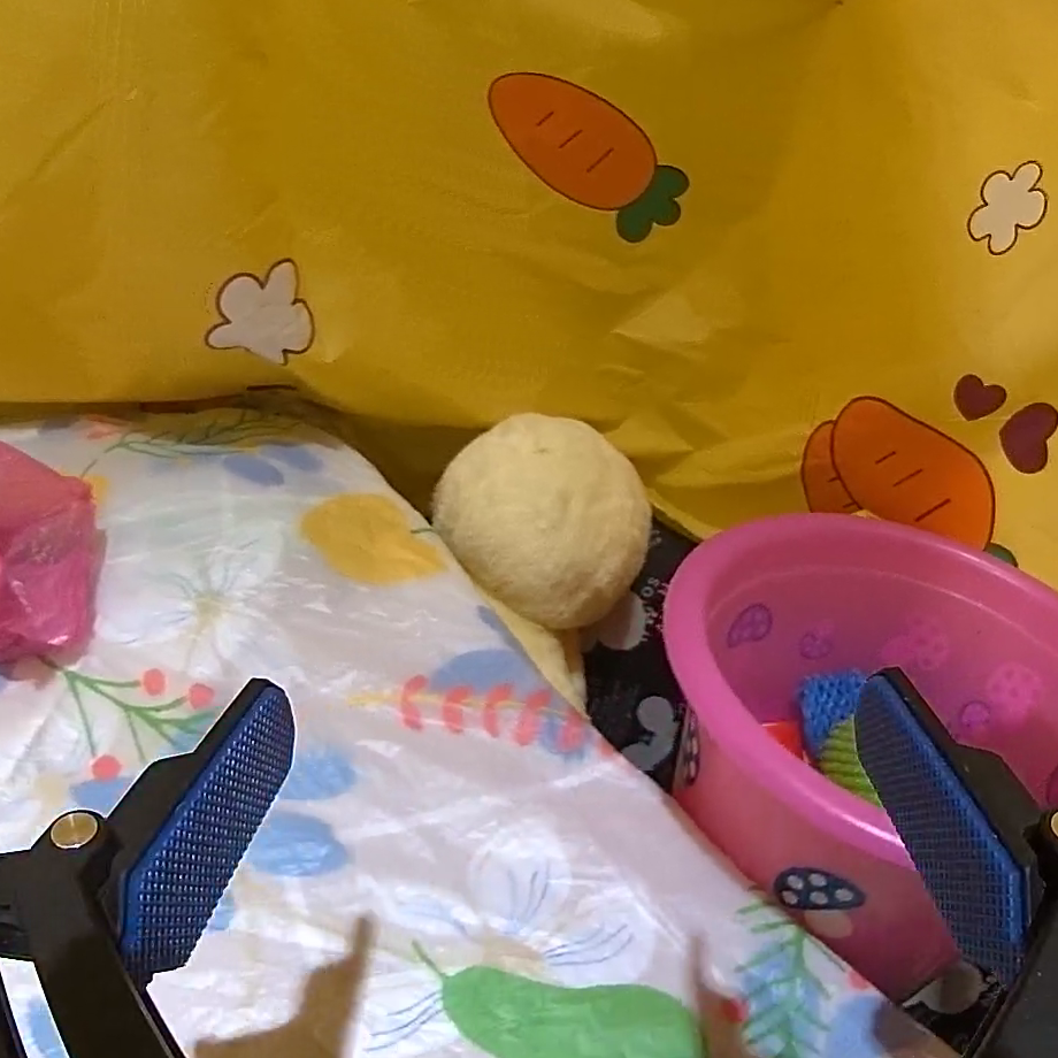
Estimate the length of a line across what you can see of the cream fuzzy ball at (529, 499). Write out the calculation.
Actual size ≈ 13.5 cm
Endpoints: (470, 443), (625, 590)
Apparent size = √((625 - 470)² + (590 - 443)²) = 214 px
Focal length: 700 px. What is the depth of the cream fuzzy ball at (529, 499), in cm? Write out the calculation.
Distance from the camera = focal length · actual size / apparent size = 700 · 13.5 / 214 = 44.2 cm
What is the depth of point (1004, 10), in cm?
32.8
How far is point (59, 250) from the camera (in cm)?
27.2
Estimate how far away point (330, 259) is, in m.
0.37
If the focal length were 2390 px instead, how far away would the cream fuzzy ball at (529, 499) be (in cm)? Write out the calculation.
Distance from the camera = focal length · actual size / apparent size = 2390 · 13.5 / 214 = 150.8 cm
